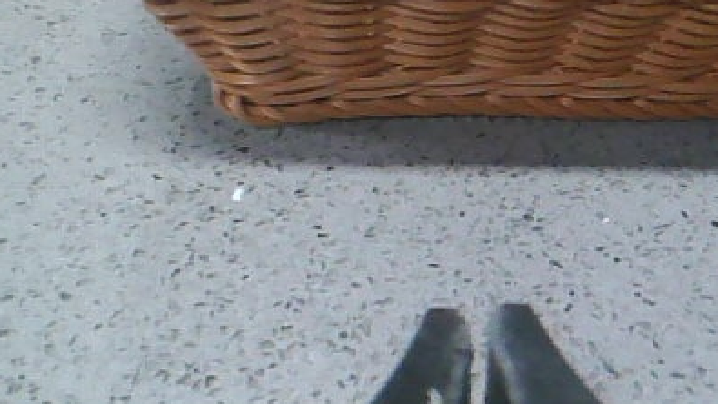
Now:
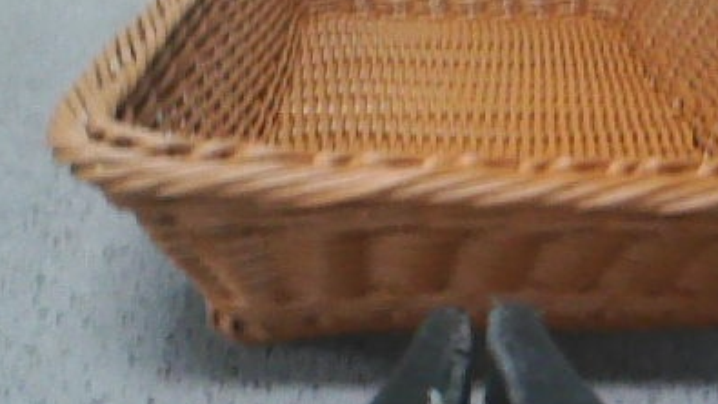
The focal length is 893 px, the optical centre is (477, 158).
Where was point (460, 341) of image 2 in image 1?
on the gripper
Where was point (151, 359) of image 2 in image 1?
[156, 137]
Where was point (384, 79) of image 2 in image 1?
out of view
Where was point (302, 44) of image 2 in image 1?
out of view
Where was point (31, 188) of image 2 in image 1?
out of view
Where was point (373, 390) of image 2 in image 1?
[389, 173]
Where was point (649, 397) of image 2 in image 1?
[680, 183]
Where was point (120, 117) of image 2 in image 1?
out of view
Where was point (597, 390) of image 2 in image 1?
[624, 177]
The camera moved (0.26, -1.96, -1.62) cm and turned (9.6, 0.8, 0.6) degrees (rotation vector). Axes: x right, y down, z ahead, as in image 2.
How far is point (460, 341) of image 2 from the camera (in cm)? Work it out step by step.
Same point in image 1: it moves with the camera, so can't triangulate
Estimated depth ≈ 9.6 cm
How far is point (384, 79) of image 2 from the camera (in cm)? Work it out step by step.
Same point in image 1: out of view, so can't triangulate
Estimated depth ≈ 40.6 cm
